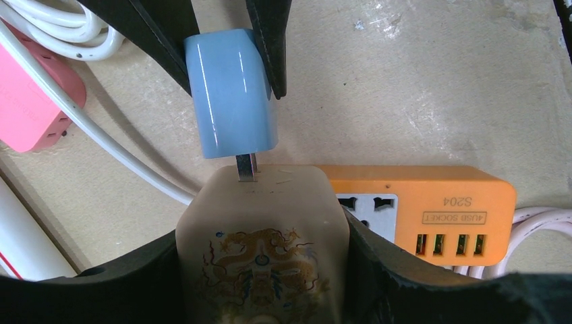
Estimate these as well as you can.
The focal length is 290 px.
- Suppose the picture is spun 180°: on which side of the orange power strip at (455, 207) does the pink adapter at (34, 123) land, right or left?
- right
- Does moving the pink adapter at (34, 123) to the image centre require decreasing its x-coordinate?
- no
